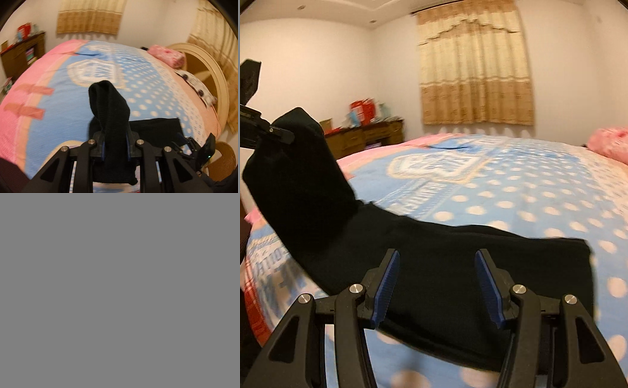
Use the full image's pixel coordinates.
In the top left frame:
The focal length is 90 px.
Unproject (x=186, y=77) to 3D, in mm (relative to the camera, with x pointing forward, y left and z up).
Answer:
(786, -809, 267)

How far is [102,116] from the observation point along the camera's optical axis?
0.119 meters

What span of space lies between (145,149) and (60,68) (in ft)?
1.845

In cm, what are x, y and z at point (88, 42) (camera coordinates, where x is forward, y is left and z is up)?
(101.2, 37.6, 80.5)

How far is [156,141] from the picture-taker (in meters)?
0.268

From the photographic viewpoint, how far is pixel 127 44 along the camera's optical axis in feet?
6.487

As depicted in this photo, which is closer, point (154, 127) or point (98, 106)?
point (98, 106)

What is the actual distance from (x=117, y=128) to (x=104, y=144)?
0.031 m

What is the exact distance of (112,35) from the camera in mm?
1761

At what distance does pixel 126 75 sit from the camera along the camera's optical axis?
0.549 m

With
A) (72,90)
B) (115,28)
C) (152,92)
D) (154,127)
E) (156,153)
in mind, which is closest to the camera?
(156,153)

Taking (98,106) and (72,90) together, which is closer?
(98,106)

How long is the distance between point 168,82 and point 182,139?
1.772 feet

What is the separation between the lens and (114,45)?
110.6 centimetres

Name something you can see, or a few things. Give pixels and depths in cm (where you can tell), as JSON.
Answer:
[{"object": "cream headboard", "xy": [215, 77]}, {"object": "bed cover", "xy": [148, 89], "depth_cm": 49.5}, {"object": "wooden cabinet", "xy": [22, 56]}, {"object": "pink pillow", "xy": [168, 57], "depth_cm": 102.3}, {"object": "wicker basket", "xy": [223, 160]}]

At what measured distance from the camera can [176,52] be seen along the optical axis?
100.0 centimetres

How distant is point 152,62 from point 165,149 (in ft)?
3.321

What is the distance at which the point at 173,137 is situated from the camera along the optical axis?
0.292 metres
